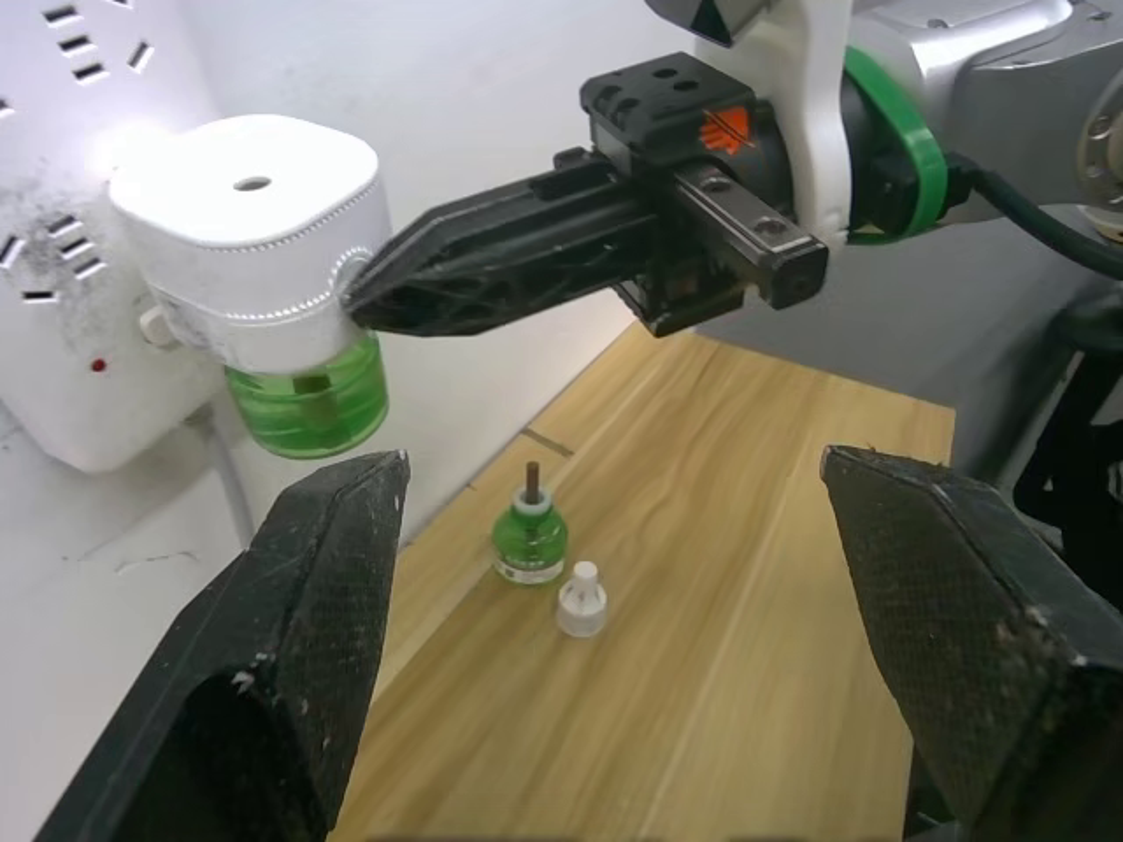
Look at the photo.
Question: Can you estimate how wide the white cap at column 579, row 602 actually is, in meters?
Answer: 0.025m.

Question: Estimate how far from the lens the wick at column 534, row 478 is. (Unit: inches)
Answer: 14.8in.

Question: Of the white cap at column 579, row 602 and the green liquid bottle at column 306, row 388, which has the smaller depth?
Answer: The green liquid bottle.

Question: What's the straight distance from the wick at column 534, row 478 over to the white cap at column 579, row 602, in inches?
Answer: 2.8in.

